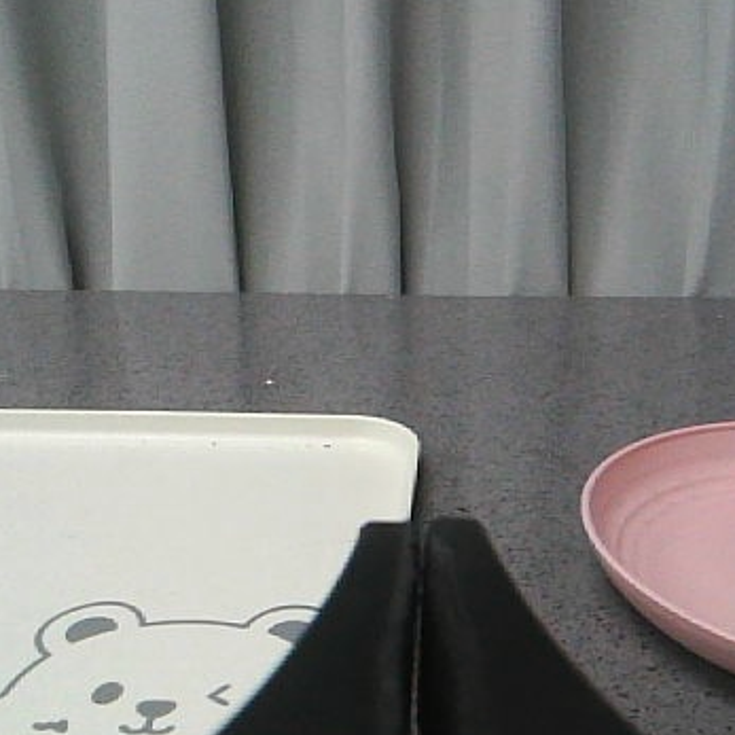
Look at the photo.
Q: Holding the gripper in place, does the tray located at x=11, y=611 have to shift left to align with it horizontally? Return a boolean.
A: False
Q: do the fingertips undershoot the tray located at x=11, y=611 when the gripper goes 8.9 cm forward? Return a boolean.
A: True
